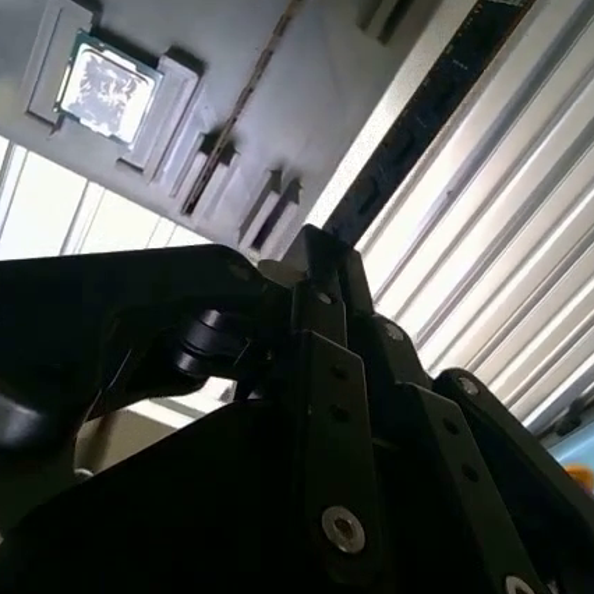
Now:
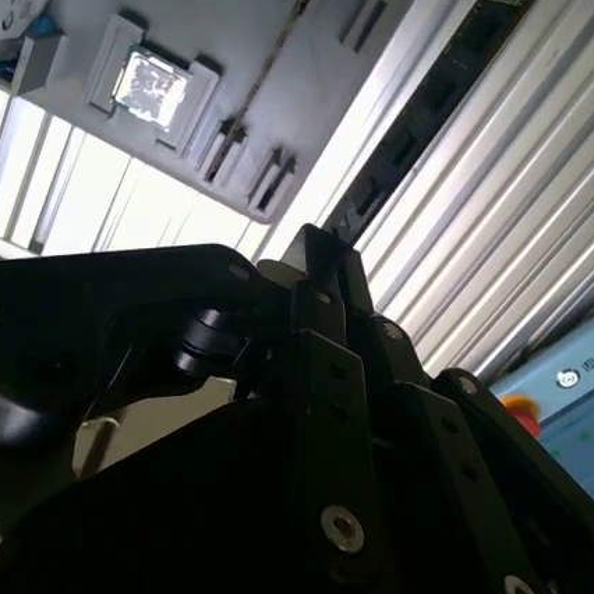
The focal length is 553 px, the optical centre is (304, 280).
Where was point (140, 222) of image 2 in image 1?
hidden
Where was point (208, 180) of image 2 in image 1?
[186, 213]
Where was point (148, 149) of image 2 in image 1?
[108, 172]
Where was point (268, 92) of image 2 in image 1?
[264, 97]
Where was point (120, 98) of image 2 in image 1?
[67, 105]
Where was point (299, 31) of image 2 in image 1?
[305, 15]
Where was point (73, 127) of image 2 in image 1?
[10, 144]
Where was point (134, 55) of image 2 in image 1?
[83, 47]
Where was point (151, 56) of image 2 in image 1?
[106, 49]
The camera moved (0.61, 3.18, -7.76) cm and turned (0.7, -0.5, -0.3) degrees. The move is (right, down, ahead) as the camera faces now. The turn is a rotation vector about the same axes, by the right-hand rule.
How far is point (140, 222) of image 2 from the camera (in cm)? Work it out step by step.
Match in image 1: hidden, so can't triangulate
Estimated depth ≈ 37.4 cm
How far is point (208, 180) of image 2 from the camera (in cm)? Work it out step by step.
Match in image 1: (186, 213)
Lens distortion: small
With the camera's turn undone = (186, 213) rotated by (-0.7, 0.5, 0.3) degrees = (192, 219)
Disparity in y = 219 − 180 = 39 px
Pixels from centre = 219 − 280 = -61 px
Depth = (focal length × move down − pixels from centre × move ahead) / disparity = (553 × 3.18 − (-61) × (-7.76)) / 39 = (1758.54 − 473.36) / 39 = 1285.18 / 39 = 33.0 cm
